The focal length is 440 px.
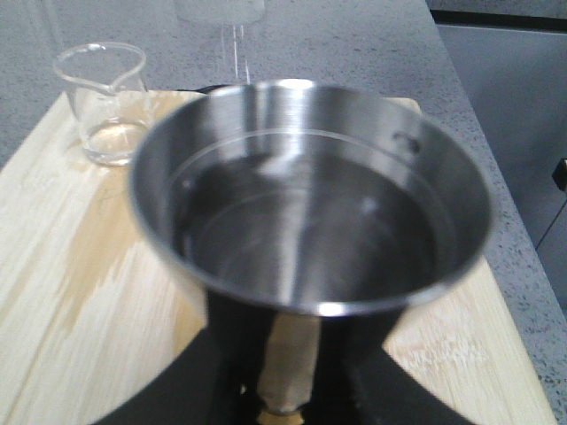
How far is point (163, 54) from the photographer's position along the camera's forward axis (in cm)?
44.0

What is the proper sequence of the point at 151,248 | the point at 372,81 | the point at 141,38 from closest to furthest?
the point at 151,248 → the point at 372,81 → the point at 141,38

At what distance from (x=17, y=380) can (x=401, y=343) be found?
0.157m

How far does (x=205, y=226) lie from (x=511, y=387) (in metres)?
0.151

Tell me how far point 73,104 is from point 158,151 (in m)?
0.200

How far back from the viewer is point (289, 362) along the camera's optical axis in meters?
0.066

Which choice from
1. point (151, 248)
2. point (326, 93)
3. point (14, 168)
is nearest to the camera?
point (326, 93)

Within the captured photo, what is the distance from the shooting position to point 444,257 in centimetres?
8.8

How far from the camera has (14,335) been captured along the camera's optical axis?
0.187 metres

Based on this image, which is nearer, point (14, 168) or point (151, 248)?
point (151, 248)

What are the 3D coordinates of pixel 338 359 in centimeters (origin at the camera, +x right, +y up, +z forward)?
(0.8, -2.4, 6.5)

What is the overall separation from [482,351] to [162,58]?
1.230 ft

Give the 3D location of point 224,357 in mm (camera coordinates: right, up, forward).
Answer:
(-10, -27, 74)

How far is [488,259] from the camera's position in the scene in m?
0.253

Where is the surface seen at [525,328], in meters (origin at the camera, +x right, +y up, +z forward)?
(0.120, -0.066, 0.220)

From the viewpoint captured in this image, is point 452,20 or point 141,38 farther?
point 452,20

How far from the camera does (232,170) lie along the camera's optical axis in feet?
0.343

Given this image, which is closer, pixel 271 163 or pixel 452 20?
pixel 271 163

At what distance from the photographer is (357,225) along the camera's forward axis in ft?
0.365

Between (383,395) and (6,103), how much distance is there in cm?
39.4

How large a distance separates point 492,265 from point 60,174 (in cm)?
26.0

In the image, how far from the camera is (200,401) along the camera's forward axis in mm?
62

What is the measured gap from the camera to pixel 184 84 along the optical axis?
395 mm
